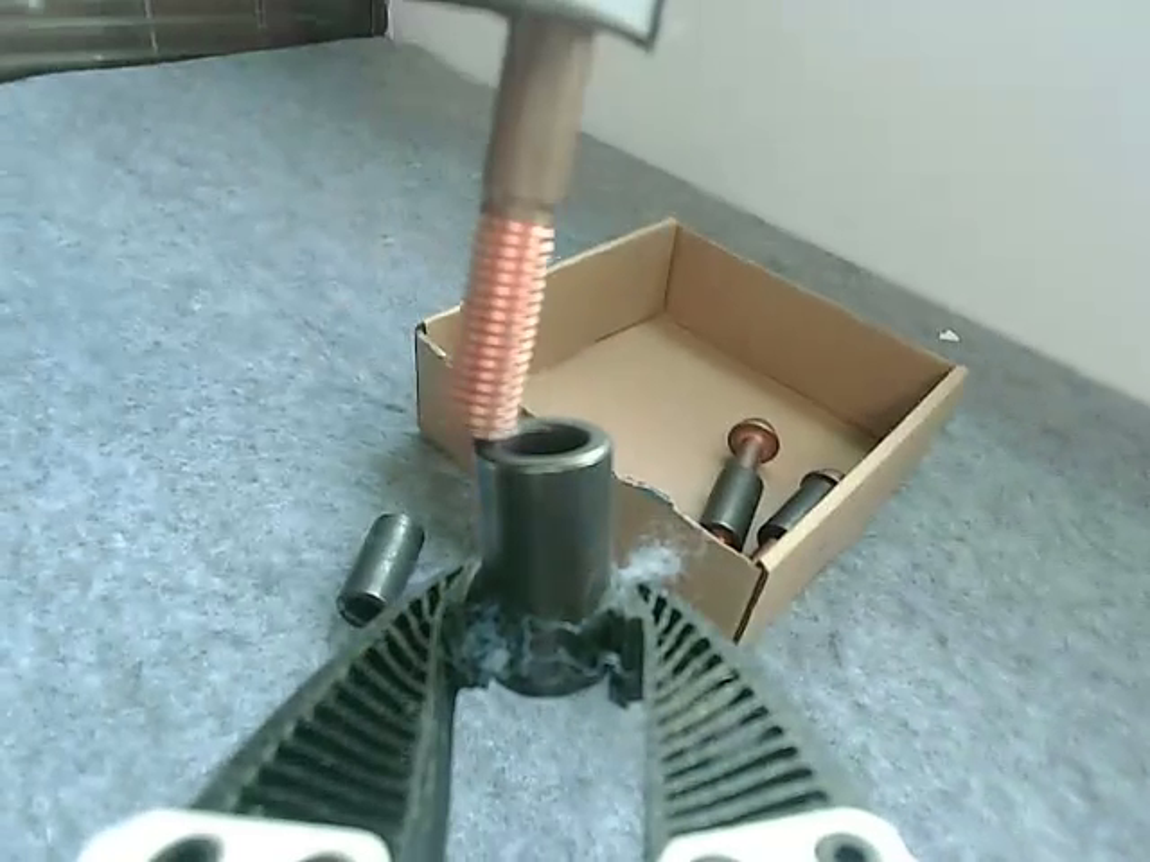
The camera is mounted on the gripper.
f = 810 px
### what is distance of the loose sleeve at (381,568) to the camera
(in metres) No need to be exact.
0.25m

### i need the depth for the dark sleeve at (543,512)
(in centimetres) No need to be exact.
10cm

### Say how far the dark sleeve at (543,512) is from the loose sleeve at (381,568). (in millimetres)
167mm

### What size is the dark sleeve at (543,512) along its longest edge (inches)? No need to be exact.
1in

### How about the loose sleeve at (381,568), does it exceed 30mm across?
no

